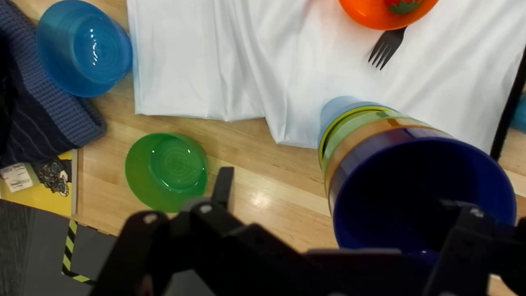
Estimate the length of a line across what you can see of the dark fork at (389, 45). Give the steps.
Real size ~ 2.6 cm
Edge pixels: (379, 39), (396, 50)
Size in pixels = sqrt((396 - 379)**2 + (50 - 39)**2) = 20 px
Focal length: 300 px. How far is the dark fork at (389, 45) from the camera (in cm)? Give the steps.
Depth = focal length * real size / size in pixels = 300 * 2.6 / 20 = 39.0 cm
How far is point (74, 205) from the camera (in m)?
0.503
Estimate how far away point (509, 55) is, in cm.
36.0
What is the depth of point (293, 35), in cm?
38.6
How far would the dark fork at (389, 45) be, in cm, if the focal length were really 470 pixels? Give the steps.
Depth = focal length * real size / size in pixels = 470 * 2.6 / 20 = 61.1 cm
